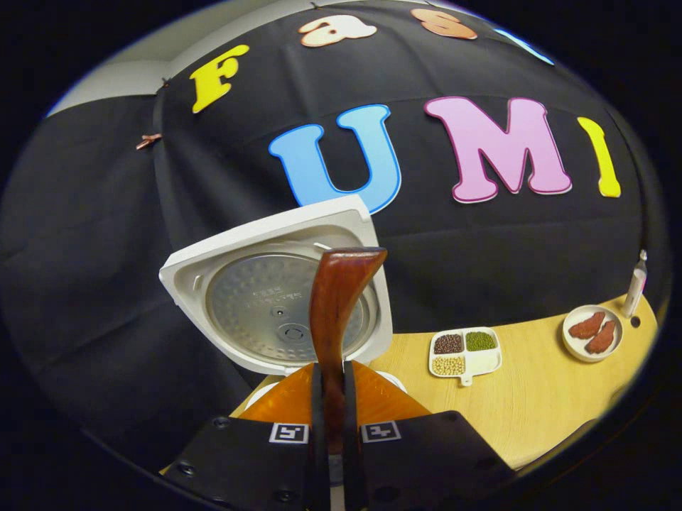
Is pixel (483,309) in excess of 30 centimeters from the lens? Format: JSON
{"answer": true}
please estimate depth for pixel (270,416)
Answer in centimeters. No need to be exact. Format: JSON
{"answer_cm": 7}
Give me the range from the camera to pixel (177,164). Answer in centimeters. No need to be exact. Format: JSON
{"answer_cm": 50}
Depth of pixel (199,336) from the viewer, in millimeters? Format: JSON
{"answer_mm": 645}
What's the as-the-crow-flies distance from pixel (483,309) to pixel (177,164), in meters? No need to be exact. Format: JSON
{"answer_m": 1.01}
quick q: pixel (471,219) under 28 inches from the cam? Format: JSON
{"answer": true}
